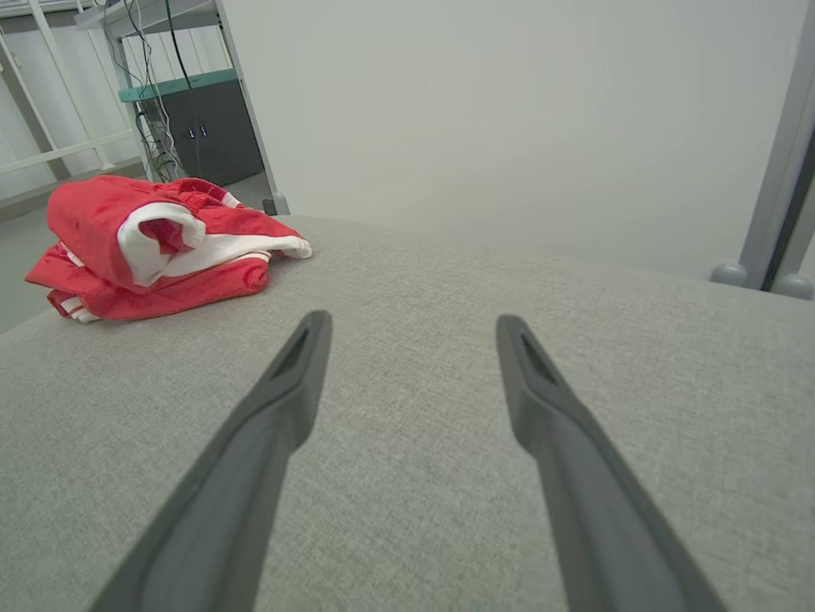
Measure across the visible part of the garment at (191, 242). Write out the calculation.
Actual size: about 22.3 cm
Edge pixels: (45, 252), (302, 236)
Apparent size = sqrt((302 - 45)^2 + (252 - 236)^2) = 257 px
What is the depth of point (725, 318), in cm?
26.1
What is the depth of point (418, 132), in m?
0.726
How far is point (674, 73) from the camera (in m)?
0.471
